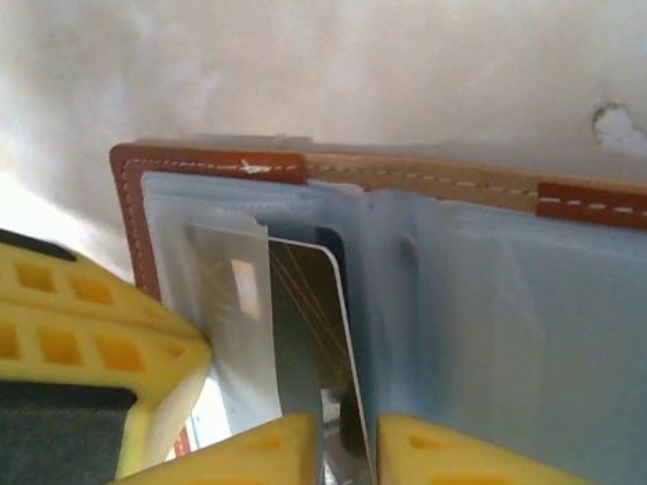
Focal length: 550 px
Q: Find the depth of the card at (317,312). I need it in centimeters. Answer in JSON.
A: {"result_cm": 9.7}
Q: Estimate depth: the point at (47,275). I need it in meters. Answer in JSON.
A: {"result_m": 0.113}
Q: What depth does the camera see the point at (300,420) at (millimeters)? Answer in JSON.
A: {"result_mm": 86}
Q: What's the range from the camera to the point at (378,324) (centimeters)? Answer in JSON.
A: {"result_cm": 9.5}
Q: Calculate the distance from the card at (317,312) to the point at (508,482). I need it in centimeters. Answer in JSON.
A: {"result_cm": 4.2}
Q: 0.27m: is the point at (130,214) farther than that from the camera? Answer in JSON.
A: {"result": false}
